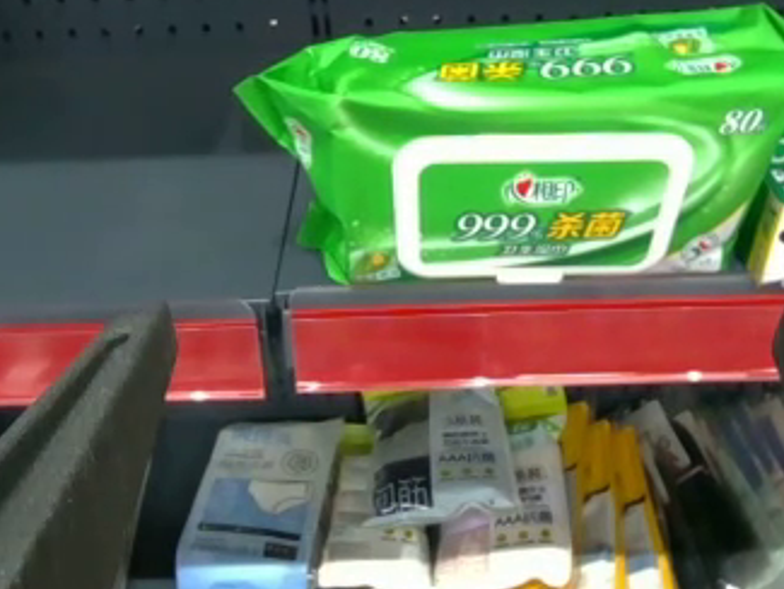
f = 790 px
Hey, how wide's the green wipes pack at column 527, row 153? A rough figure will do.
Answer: The green wipes pack at column 527, row 153 has a width of 11 centimeters.
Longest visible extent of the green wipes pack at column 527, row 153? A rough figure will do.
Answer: At its longest, the green wipes pack at column 527, row 153 measures roughly 20 centimeters.
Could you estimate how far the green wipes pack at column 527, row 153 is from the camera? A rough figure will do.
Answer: The camera is separated from the green wipes pack at column 527, row 153 by 32 centimeters.
